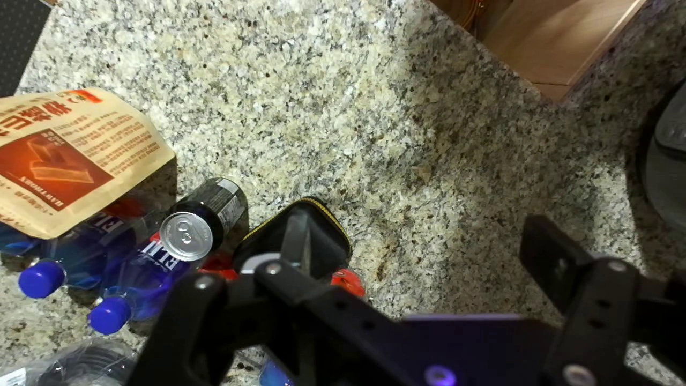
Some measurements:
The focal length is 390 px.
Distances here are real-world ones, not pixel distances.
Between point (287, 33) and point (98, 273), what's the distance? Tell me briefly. Around 33.5 cm, point to point.
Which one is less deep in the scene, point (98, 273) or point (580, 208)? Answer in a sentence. It looks like point (98, 273) is nearer.
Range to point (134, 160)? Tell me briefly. Close to 42.3 cm.
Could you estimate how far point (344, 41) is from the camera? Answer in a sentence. I'd estimate 45.8 cm.
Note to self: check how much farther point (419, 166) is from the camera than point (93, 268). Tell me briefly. 9.2 cm.
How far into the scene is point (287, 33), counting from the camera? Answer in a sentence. That's 45.6 cm.
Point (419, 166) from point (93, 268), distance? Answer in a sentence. The distance is about 38.6 cm.
